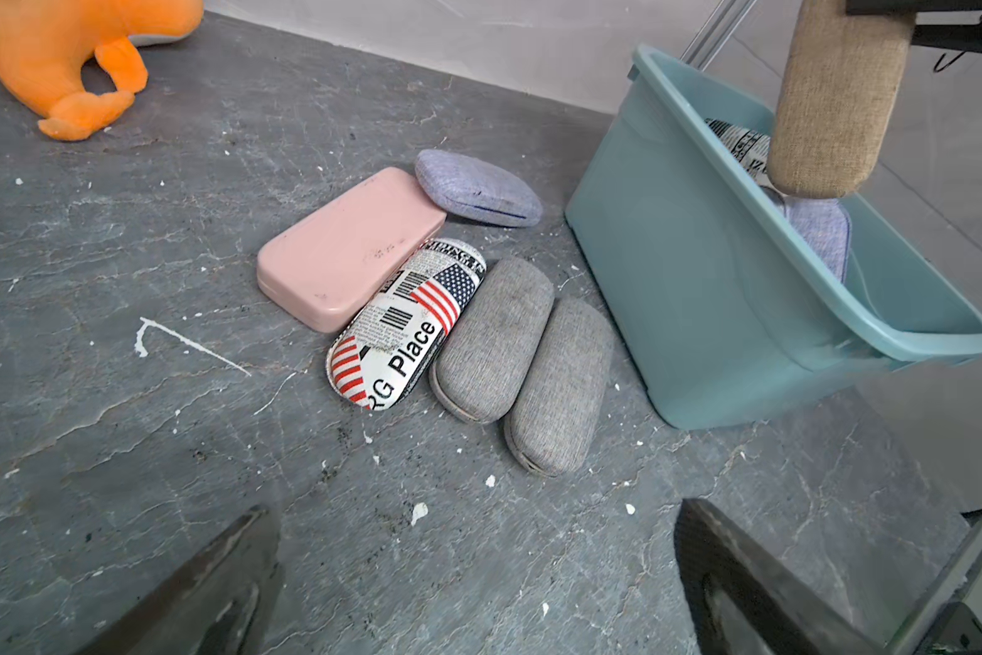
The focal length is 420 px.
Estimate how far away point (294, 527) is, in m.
0.22
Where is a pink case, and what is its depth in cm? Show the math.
Location: (325, 264)
Edge pixels: (315, 211), (385, 280)
Size in pixels = √((385 − 315)² + (280 − 211)²) = 98 px
Actual size ≈ 7.1 cm
Distance = focal length × actual size ÷ size in pixels = 420 × 7.1 ÷ 98 = 30.4 cm
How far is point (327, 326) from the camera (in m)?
0.28
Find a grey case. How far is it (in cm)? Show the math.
Location: (475, 377)
Edge pixels: (459, 320), (531, 361)
Size in pixels = √((531 − 459)² + (361 − 320)²) = 83 px
Actual size ≈ 6.0 cm
Distance = focal length × actual size ÷ size in pixels = 420 × 6.0 ÷ 83 = 30.4 cm
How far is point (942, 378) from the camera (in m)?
0.53
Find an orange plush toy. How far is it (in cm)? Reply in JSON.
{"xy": [65, 0], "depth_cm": 30.2}
